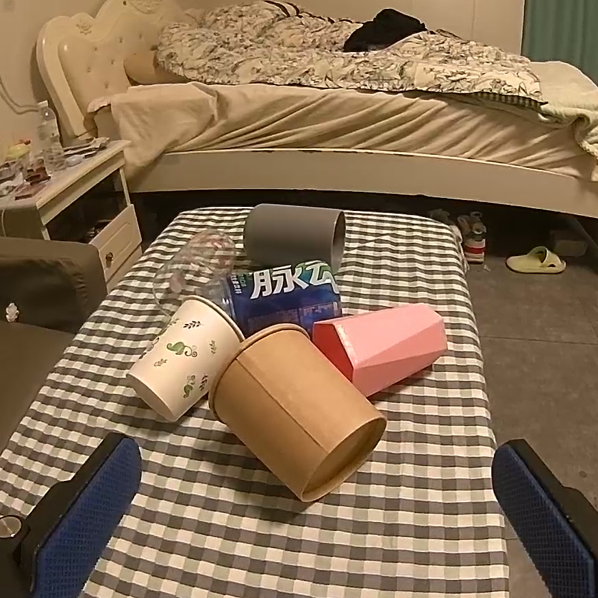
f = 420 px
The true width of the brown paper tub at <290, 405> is 3 in.
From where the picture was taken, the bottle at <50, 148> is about 36 in away.
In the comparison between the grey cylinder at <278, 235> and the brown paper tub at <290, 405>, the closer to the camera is the brown paper tub.
